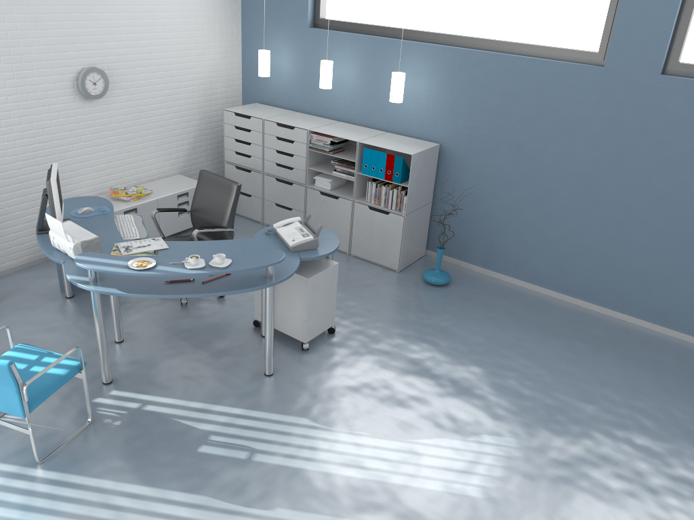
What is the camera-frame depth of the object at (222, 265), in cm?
361.5
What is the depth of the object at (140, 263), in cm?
353.3
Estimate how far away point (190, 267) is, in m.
3.570
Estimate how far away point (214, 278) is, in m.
3.740
